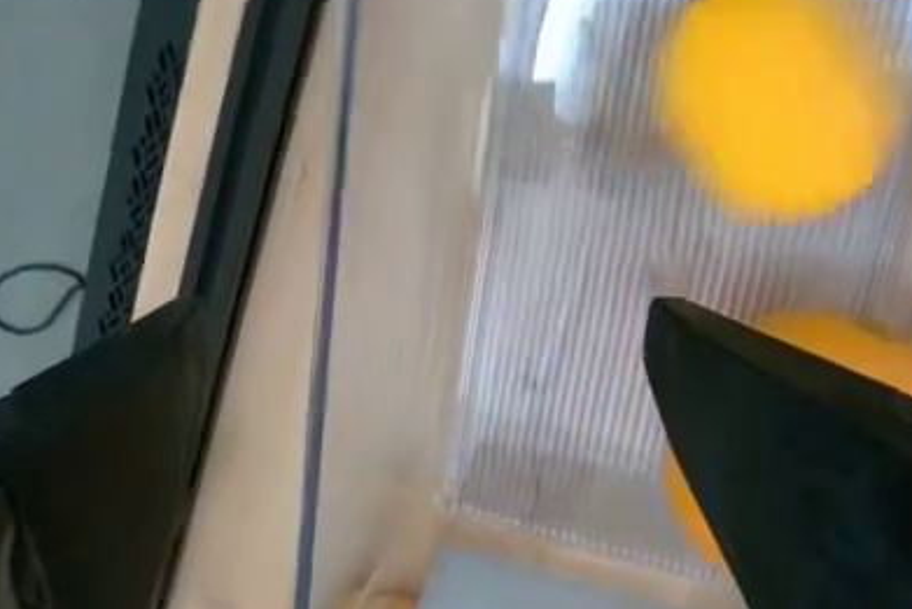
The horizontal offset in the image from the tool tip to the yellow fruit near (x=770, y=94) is 3.5 inches right.
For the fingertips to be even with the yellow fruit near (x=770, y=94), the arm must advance 3.2 inches.
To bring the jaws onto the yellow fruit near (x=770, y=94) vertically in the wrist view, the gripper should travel 0.8 inches up.
